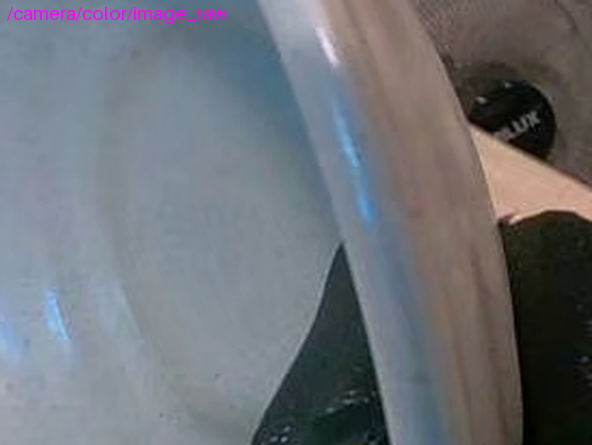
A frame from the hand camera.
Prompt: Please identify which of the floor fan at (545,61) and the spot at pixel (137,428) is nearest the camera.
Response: spot at pixel (137,428)

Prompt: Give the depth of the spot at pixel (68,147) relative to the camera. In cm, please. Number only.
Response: 14.1

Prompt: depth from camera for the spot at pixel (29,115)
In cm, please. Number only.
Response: 14.1

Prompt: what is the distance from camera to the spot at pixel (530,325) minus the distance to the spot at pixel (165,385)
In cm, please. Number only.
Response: -8.0

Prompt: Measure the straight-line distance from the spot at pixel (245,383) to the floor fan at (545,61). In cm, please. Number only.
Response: 74.4

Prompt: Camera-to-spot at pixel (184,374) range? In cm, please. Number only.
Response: 14.7

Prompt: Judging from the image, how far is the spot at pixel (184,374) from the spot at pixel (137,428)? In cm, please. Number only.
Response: 1.4

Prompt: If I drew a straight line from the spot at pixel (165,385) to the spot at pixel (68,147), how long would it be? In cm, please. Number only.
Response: 4.2

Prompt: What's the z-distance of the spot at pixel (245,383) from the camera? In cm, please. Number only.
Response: 13.8

